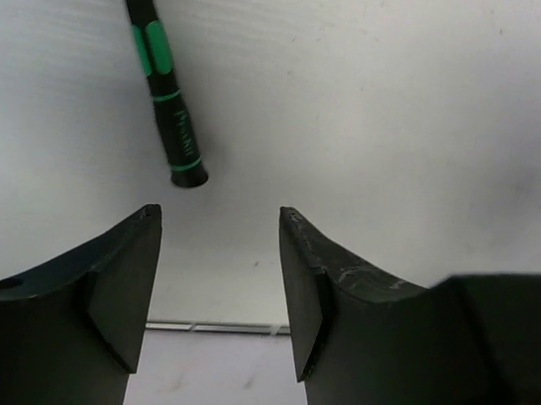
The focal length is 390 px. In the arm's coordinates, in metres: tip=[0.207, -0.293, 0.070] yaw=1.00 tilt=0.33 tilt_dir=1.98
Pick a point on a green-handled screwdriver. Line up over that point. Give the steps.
Green-handled screwdriver: pixel (172, 117)
Spot straight below the gripper: (203, 152)
Error right in the picture ≈ -0.013 m
Error up in the picture ≈ 0.022 m
Picture right, in the arm's axes = (cos(yaw), sin(yaw)) = (cos(1.00), sin(1.00)) = (0.540, 0.841)
Picture up, in the arm's axes = (-sin(yaw), cos(yaw)) = (-0.841, 0.540)
Move = error right × picture right + error up × picture up = -0.013 × (0.540, 0.841) + 0.022 × (-0.841, 0.540) = (-0.026, 0.001) m
Target = tip + move = (0.207, -0.293) + (-0.026, 0.001) = (0.181, -0.292) m
Distance to move = √((-0.026)² + 0.001²) = 0.026 m
Already lined up (within 0.02 m)? 0.026 ≥ 0.02, so no
